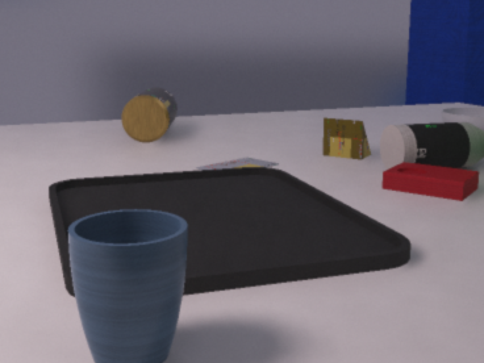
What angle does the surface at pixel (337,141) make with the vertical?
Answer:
0 degrees
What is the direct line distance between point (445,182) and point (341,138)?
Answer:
200 millimetres
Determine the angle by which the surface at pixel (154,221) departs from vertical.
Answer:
1 degree
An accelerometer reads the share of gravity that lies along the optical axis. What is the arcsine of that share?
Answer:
14 degrees
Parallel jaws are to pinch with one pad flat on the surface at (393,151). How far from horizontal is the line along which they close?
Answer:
0 degrees
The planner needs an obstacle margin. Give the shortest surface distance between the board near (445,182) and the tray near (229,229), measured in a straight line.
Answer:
80 millimetres
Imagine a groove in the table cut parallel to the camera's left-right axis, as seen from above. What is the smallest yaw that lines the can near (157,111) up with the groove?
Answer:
90 degrees
